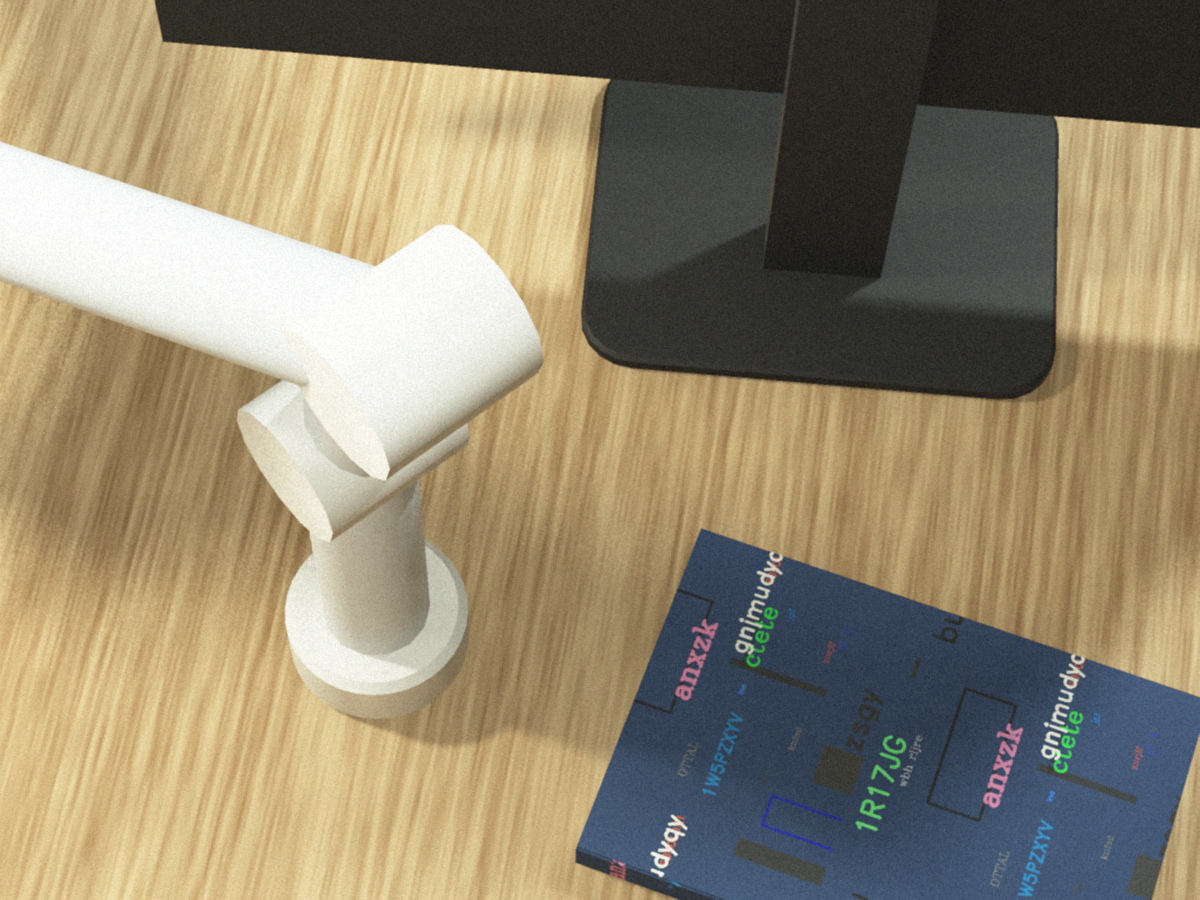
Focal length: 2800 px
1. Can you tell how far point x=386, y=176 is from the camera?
Estimated at 1.34 m.
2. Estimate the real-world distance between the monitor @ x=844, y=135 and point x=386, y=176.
The distance is about 0.25 m.
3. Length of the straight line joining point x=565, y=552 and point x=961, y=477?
0.18 m
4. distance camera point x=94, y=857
Point x=94, y=857 sits about 1.18 m away.
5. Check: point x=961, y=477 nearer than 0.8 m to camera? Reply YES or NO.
NO.
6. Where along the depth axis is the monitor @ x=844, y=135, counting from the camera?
Around 1.21 m.
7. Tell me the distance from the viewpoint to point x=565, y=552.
Looks like 1.25 m.
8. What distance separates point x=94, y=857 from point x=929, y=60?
Somewhere around 0.49 m.
